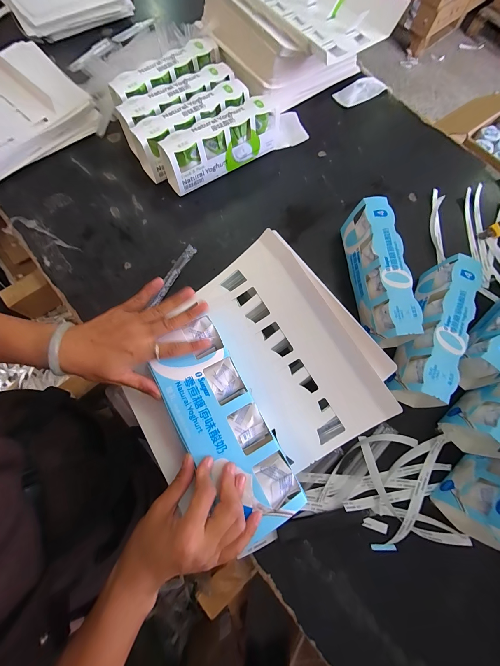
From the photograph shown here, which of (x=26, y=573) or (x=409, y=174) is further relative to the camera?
(x=409, y=174)

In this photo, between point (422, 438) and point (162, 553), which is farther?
point (422, 438)

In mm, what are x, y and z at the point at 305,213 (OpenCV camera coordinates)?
(125, -270, 589)

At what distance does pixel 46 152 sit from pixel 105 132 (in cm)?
14.4

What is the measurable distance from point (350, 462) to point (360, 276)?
1.108ft

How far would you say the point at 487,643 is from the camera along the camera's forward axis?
14.68 inches

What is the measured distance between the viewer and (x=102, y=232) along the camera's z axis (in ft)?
1.83

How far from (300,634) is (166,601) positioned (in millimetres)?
790

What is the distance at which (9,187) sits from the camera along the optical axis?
1.932 ft

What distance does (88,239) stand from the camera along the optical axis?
55.6cm

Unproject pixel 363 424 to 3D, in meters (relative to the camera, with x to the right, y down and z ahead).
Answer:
(0.153, 0.124, 0.351)

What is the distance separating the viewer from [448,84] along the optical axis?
5.904 feet

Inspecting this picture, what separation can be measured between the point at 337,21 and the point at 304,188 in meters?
0.41

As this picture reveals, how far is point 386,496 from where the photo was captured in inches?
17.12

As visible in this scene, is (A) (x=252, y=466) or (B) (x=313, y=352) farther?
(B) (x=313, y=352)

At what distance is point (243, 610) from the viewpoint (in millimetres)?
483

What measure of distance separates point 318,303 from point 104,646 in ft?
1.38

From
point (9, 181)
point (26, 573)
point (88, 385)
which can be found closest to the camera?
point (26, 573)

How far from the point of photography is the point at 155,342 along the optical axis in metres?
0.32

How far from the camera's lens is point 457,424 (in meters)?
0.43

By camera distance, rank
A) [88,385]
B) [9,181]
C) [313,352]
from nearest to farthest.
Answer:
[313,352] < [88,385] < [9,181]

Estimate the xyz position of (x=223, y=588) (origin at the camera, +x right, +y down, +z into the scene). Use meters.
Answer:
(-0.044, 0.416, 0.424)

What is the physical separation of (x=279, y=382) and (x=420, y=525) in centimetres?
34.0
